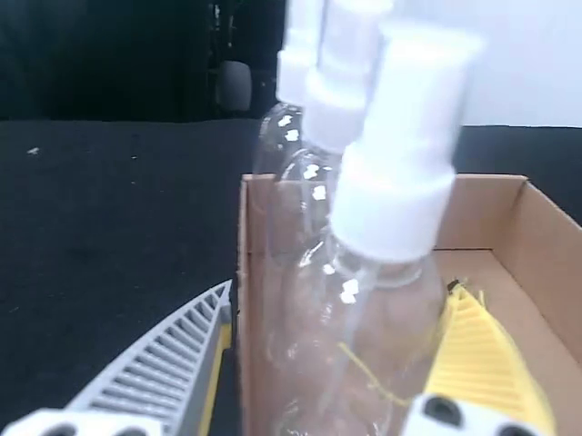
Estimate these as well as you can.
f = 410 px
- What's the distance to point [107, 409] from the camera position? (Unit: centimeters) Leave out the unit.
= 7.8
- the depth at point [47, 131]? (Unit: centimeters) Leave out the unit.
= 37.2
- Say whether point [184, 203] sits closer to the lens than point [150, 295] does. True or false?
= False
- For this image, determine the depth of point [86, 303]. (Unit: centimeters) Leave out the unit.
= 21.7
- Between point [17, 391] and point [502, 14], which is nearer the lens?
= point [17, 391]
- How much distance lies between point [150, 295] and point [86, 303], point to point? (Unit: centimeters) Leave out the unit.
= 3.2
